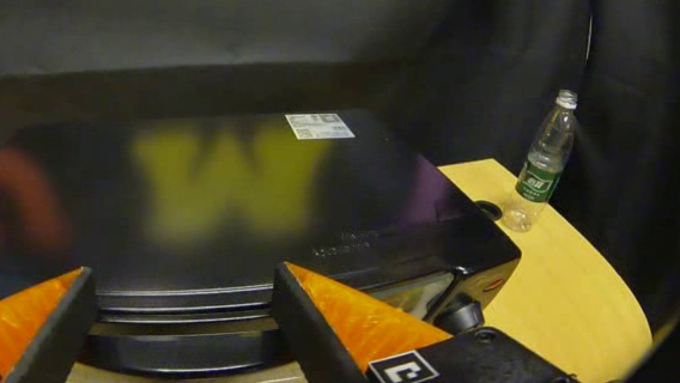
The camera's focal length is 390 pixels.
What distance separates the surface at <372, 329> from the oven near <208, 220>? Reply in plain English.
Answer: Best guess: 4.2 in.
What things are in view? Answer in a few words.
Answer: Black appliance, plastic bottle, wooden table, dark curtain, orange-and-black gripper fingers
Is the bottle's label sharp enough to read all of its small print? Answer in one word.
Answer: No
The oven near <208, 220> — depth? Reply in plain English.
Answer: Somewhere near 7.1 in.
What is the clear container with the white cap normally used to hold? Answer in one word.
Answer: Drinks
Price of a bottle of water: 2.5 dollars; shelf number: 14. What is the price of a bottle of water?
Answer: A bottle of water costs 2.5 dollars.
